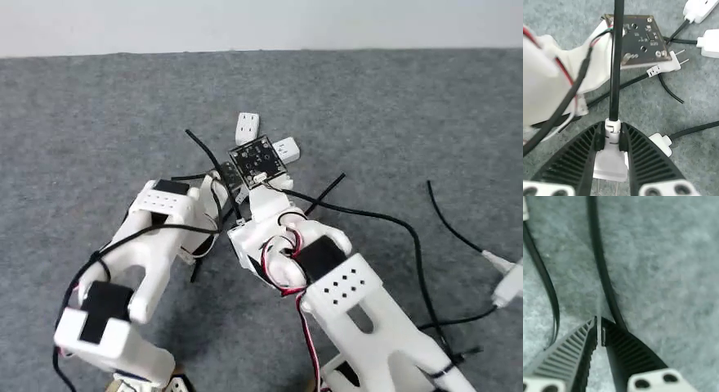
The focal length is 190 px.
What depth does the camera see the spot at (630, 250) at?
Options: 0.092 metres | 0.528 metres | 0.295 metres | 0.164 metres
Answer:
0.092 metres
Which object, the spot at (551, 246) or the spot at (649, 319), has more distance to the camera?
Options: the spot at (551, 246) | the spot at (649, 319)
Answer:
the spot at (649, 319)
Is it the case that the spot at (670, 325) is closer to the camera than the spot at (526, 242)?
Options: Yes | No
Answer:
No
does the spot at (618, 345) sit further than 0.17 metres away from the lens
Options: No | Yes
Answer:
No
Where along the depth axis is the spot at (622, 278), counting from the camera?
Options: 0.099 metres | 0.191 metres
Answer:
0.099 metres
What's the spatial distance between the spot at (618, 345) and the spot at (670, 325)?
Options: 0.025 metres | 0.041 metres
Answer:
0.041 metres
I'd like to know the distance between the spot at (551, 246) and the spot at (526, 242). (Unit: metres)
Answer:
0.011 metres
